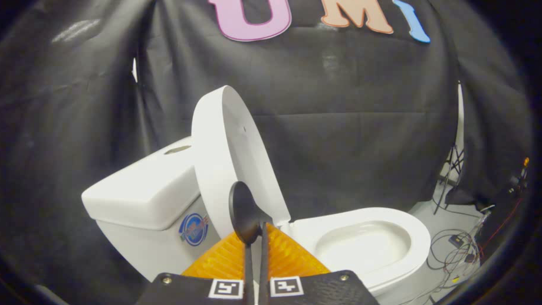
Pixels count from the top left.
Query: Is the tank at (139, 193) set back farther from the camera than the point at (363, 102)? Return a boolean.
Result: False
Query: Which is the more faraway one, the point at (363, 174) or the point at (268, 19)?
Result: point at (363, 174)
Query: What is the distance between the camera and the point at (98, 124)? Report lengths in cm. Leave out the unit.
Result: 37.0
